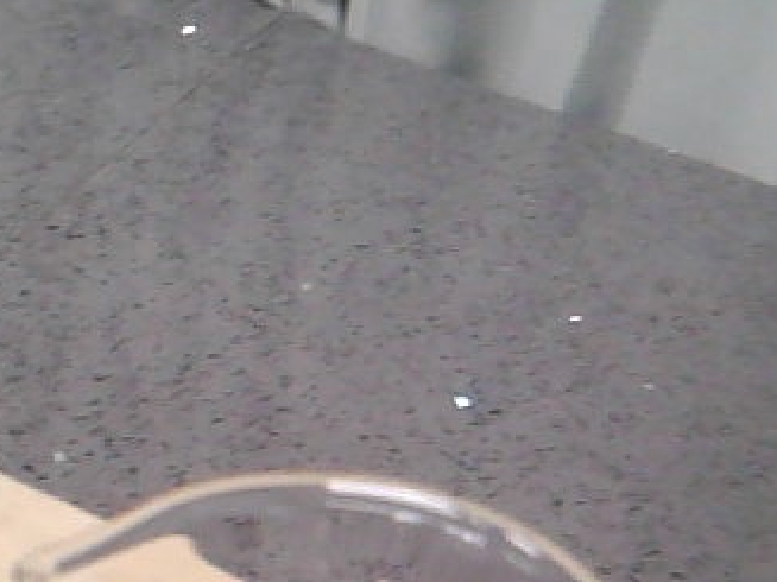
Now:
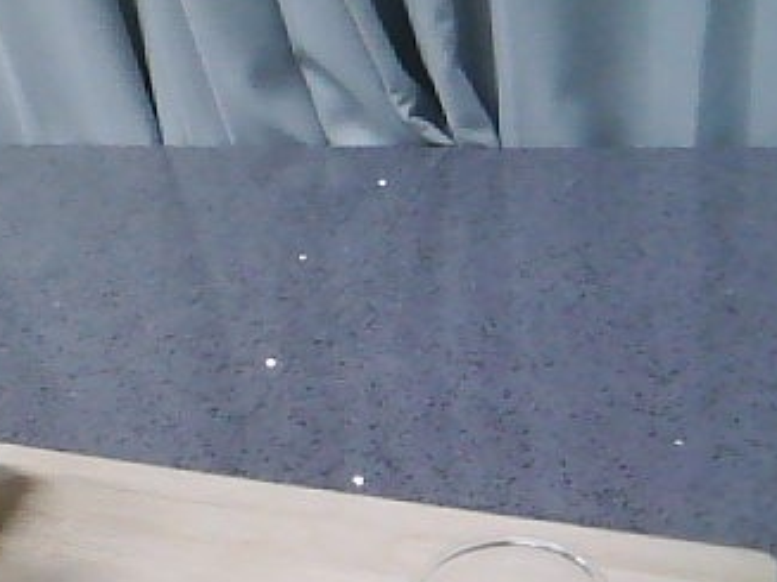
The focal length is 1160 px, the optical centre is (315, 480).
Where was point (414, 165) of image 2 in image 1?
[233, 20]
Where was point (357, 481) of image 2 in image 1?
[58, 457]
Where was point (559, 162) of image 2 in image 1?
[407, 80]
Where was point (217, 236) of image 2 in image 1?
out of view
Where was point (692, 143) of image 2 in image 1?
[561, 109]
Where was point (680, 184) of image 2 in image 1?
[541, 157]
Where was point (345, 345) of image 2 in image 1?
[90, 245]
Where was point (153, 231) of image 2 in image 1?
out of view
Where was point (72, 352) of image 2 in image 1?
out of view
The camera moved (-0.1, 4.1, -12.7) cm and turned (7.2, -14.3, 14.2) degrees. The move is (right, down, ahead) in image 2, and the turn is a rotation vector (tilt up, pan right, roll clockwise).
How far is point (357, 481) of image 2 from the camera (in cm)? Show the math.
Same point in image 1: (58, 457)
Lens distortion: small
Corrected for the turn = (58, 457) rotated by (-7.2, 14.3, -14.2) degrees = (368, 629)
Shift in y = 629 - 481 = 148 px
Pixels from centre = 629 - 480 = 149 px
Depth = (focal length · move down - pixels from centre · move ahead) / shift = (1160 · 4.1 - 149 · (-12.7)) / 148 = (4756 - (-1892.3)) / 148 = 6648.3 / 148 = 44.9 cm
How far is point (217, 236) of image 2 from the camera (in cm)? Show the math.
Same point in image 1: out of view, so can't triangulate
Depth ≈ 64.5 cm
